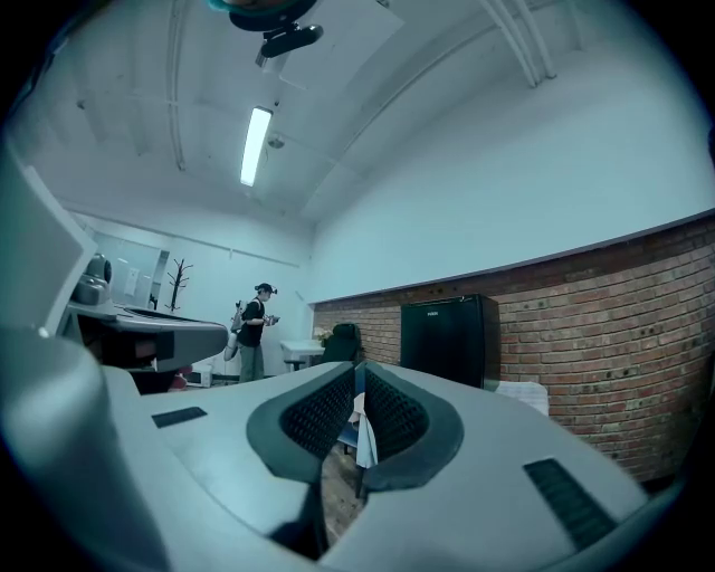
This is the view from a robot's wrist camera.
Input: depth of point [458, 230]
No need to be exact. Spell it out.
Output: one hundred three centimetres
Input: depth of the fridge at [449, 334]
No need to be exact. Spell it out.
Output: sixty-five centimetres
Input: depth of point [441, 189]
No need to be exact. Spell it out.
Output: one hundred seventeen centimetres
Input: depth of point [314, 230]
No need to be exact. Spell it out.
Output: three hundred fifty-five centimetres
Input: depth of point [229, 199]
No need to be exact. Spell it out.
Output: two hundred forty-eight centimetres
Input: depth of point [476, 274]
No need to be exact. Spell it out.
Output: ninety-four centimetres
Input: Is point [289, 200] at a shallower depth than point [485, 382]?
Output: no
